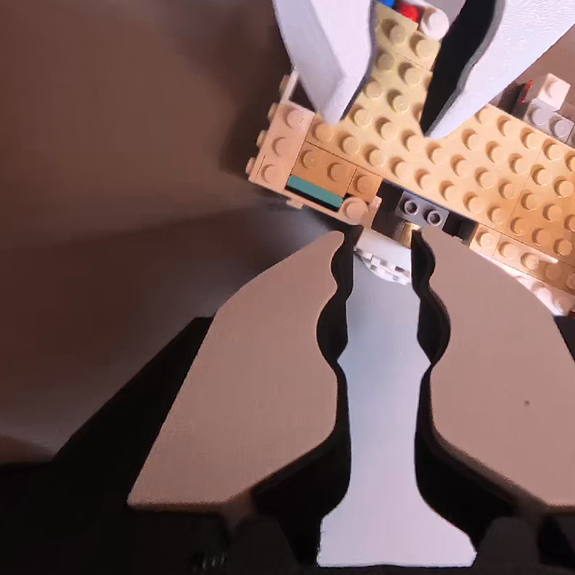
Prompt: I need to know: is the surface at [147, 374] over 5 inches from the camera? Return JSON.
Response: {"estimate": false}

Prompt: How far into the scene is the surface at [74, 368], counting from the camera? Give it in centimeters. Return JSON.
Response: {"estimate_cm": 16.8}

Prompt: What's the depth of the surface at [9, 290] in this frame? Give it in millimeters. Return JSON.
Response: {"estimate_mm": 164}

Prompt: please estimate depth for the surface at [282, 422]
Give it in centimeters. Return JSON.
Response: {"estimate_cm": 7.6}

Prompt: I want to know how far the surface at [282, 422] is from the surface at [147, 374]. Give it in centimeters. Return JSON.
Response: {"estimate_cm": 2.6}

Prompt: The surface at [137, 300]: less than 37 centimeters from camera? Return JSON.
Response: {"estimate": true}

